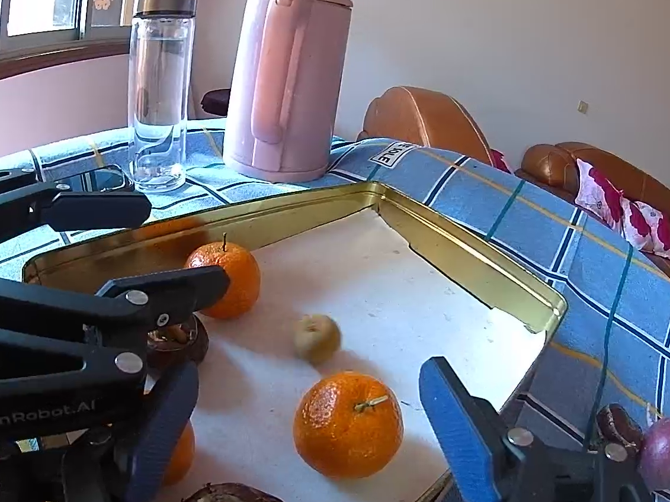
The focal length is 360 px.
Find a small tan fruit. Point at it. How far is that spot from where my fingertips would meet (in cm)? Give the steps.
Where the fingertips would meet: at (310, 365), depth ≈ 12.9 cm
Small tan fruit: at (317, 339), depth ≈ 18.8 cm
Ahead = object depth - fingertip depth = 18.8 - 12.9 = 5.9 cm
Right of the fingertips ≈ 0.5 cm
Down from the fingertips ≈ 0.2 cm
Distance = sqrt(ahead^2 + right^2 + down^2) = sqrt(5.9^2 + 0.5^2 + 0.2^2) = 5.9 cm
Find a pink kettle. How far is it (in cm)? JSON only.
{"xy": [294, 35], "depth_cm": 28.1}
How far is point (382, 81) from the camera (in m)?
2.140
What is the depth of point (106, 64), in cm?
126.8
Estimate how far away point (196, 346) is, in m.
0.167
